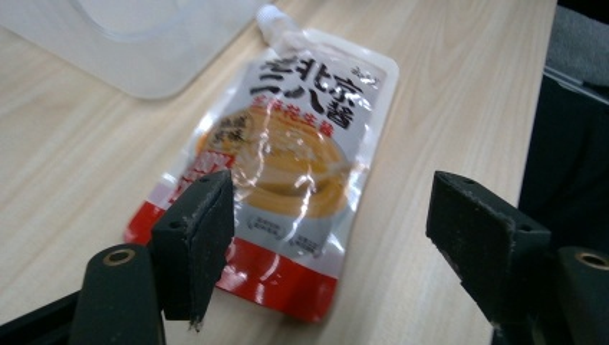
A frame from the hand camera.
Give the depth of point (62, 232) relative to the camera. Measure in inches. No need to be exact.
Around 5 in.
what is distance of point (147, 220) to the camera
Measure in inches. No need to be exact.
It's 5 in away.
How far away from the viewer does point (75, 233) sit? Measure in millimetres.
Its depth is about 138 mm.
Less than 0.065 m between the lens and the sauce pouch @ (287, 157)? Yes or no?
no
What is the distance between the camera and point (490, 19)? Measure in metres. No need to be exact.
The depth is 0.25 m.
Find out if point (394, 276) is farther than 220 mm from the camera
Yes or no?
no
